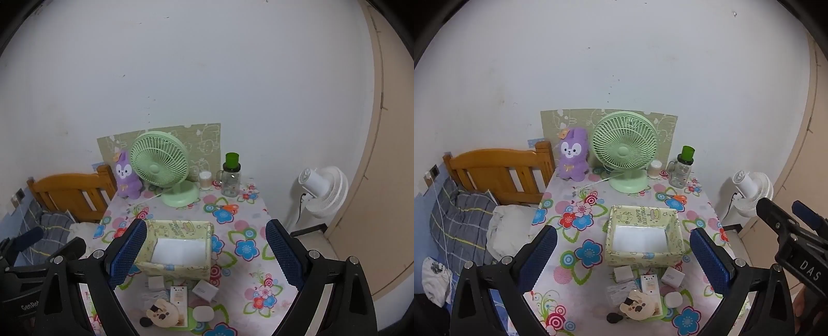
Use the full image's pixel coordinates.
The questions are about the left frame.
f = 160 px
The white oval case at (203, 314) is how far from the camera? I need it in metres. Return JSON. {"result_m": 0.285}
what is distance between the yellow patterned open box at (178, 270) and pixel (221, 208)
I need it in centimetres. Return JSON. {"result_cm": 33.6}
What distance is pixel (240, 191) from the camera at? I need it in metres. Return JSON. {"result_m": 0.709}
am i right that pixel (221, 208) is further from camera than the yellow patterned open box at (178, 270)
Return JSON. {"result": true}
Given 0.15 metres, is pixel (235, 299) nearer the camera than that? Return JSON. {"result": false}
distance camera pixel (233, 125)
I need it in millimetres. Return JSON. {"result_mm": 655}
